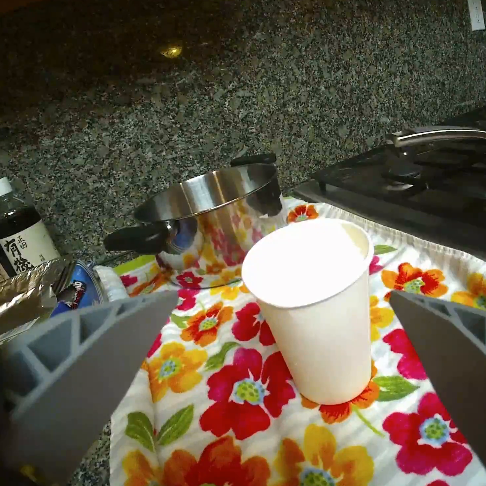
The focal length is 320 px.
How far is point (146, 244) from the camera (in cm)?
32.2
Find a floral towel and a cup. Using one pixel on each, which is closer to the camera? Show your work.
Floral towel: at (253, 428), depth ~ 20.6 cm
Cup: at (312, 310), depth ~ 16.6 cm
Depths: 16.6 < 20.6
Answer: cup
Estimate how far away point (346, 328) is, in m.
0.18
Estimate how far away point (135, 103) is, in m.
0.53
